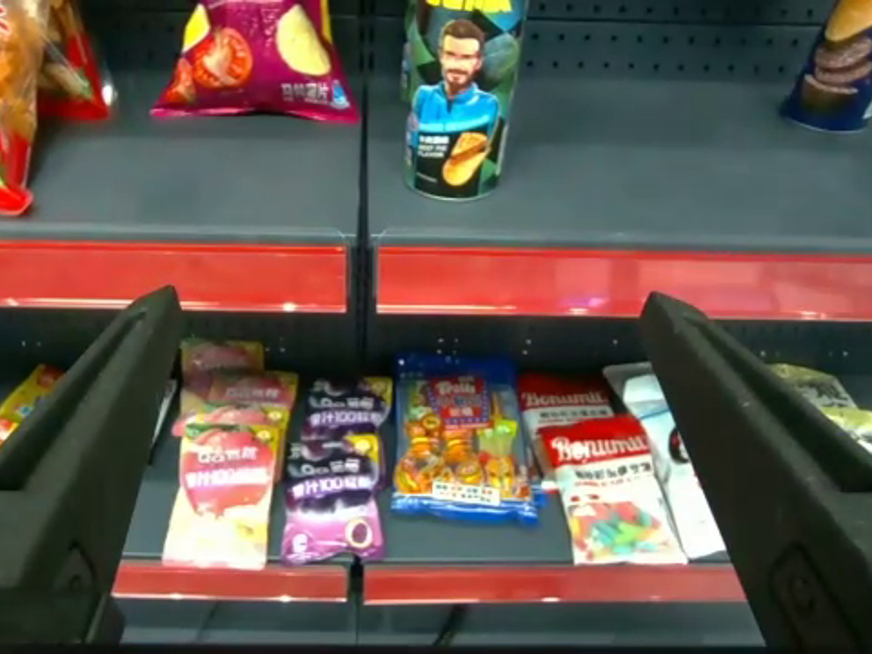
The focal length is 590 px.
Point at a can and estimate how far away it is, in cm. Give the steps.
Position in the image: (465, 35)
Opposite edges: (409, 99), (511, 99)
Span in pixels = 511 - 409 = 102 px
True span ~ 6.2 cm
Distance = focal length * true span / span in pixels = 590 * 6.2 / 102 = 35.9 cm
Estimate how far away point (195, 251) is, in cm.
34.6
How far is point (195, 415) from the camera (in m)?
0.72
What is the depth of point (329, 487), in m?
0.67
